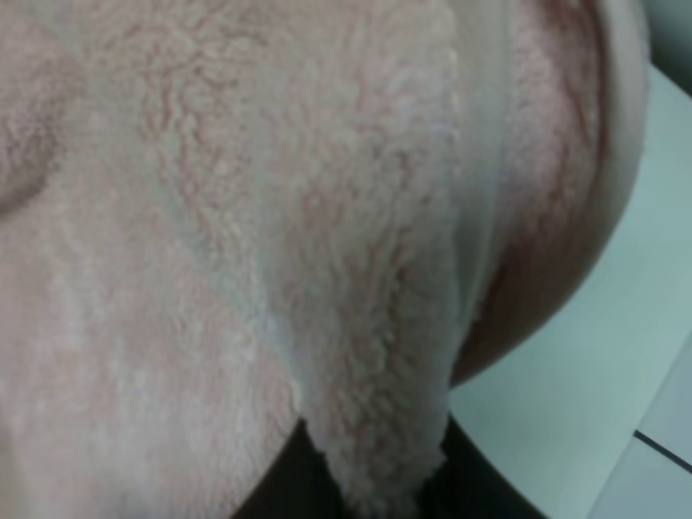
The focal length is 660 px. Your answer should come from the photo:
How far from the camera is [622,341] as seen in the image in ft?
1.29

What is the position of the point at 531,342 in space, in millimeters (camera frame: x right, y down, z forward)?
(101, 45, 366)

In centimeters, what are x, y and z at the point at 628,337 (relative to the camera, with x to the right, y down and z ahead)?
(16.7, 4.5, 39.6)

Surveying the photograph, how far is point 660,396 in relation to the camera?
403 millimetres

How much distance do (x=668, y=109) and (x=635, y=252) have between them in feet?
0.26

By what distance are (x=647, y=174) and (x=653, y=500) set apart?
192 millimetres

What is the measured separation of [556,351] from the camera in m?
0.38

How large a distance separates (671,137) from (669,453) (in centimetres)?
18.4

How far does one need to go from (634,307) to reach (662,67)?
13.7cm

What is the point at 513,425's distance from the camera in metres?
0.38

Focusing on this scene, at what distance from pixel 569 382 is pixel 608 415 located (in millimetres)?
44

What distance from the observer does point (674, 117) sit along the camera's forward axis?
0.37 meters

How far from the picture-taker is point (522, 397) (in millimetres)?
373

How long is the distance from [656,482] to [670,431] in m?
0.03

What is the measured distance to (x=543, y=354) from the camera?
0.37m

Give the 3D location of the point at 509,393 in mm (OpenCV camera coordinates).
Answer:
(90, 73, 368)

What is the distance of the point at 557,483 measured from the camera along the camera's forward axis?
40.1 centimetres

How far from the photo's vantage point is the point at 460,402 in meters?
0.36
